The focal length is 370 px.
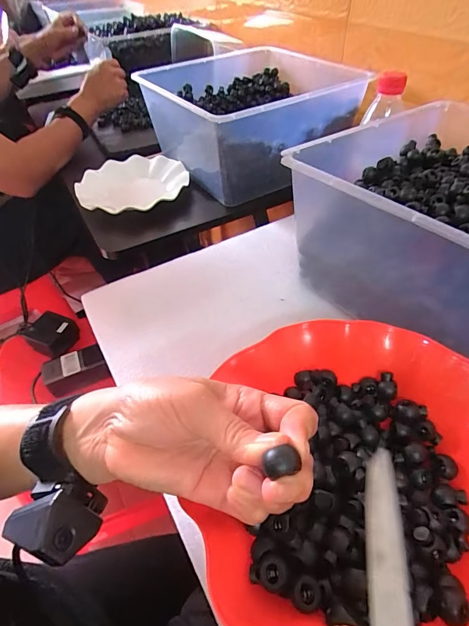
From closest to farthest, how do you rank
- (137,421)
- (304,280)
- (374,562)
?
(374,562) → (137,421) → (304,280)

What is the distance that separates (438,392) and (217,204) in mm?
440

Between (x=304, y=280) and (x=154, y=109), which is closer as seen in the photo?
(x=304, y=280)

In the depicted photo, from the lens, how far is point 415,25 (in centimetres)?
52.4

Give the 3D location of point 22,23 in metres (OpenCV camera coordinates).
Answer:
(-0.914, -1.247, 1.593)

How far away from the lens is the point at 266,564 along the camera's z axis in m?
0.209

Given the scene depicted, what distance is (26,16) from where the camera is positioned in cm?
158.4

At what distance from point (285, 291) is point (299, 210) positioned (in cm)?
9.4

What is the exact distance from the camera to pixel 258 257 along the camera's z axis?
1.599 feet

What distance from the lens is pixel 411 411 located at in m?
0.287

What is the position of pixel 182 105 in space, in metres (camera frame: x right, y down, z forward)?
(-0.073, -0.289, 0.514)

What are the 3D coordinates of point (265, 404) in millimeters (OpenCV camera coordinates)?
(18, 54, 220)

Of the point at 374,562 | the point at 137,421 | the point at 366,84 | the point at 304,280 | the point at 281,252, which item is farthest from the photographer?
the point at 366,84

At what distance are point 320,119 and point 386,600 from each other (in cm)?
61.8

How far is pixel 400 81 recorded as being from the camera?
1.451 feet

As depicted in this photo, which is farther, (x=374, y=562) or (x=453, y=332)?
(x=453, y=332)

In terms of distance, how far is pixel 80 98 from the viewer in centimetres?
74.1

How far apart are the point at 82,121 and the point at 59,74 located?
0.574 m

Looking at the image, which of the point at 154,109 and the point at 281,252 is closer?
the point at 281,252

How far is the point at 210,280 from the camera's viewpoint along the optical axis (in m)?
0.467

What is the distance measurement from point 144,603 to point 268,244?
476 mm

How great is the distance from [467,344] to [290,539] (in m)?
0.210

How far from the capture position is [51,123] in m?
0.708
